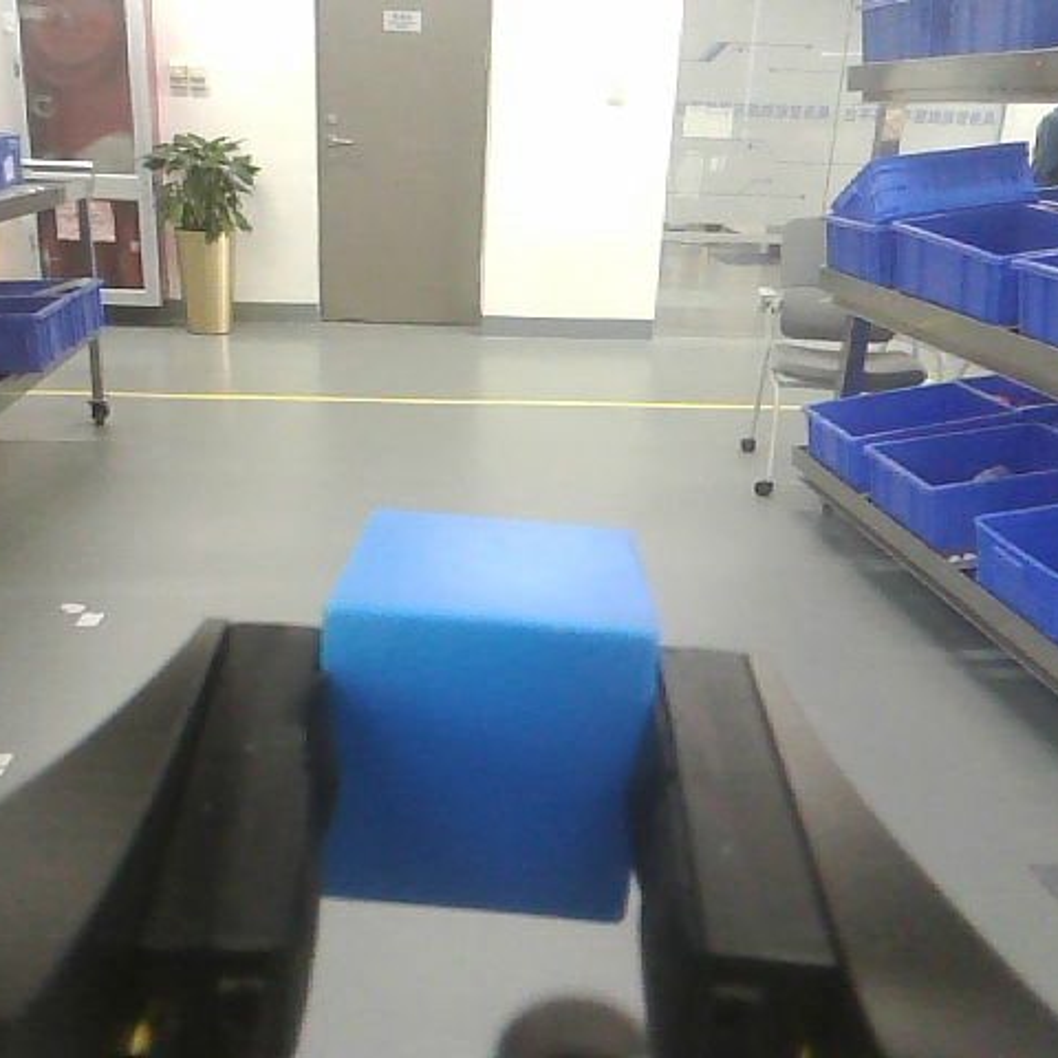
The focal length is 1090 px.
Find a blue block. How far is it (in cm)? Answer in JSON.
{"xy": [490, 644], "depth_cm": 10.0}
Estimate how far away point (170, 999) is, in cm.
7.5
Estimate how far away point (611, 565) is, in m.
0.111
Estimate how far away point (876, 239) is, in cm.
262.7
